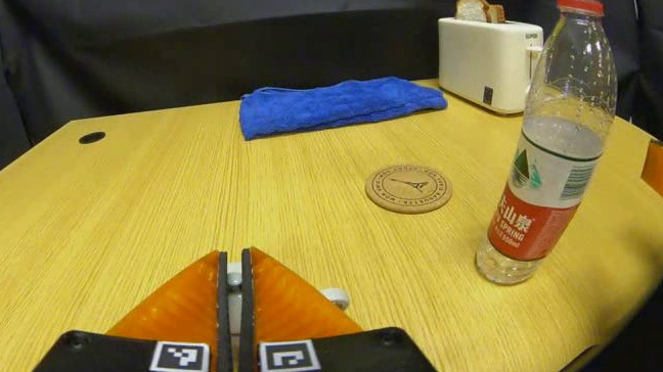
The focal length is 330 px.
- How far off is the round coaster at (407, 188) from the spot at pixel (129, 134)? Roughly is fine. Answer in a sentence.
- Measured point to point, the spot at pixel (129, 134) and the round coaster at (407, 188) are 48cm apart.
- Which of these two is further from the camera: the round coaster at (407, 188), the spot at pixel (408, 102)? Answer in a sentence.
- Checking the round coaster at (407, 188) against the spot at pixel (408, 102), the farther from the camera turns out to be the spot at pixel (408, 102).
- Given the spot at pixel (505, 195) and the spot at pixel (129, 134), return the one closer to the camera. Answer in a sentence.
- The spot at pixel (505, 195) and the spot at pixel (129, 134) differ in depth, and the closer of them is the spot at pixel (505, 195).
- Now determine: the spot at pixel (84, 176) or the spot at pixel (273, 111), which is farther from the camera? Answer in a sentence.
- Between the spot at pixel (84, 176) and the spot at pixel (273, 111), the object deeper in the scene is the spot at pixel (273, 111).
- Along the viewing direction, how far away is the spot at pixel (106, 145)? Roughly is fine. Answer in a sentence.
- The spot at pixel (106, 145) is at a depth of 45cm.
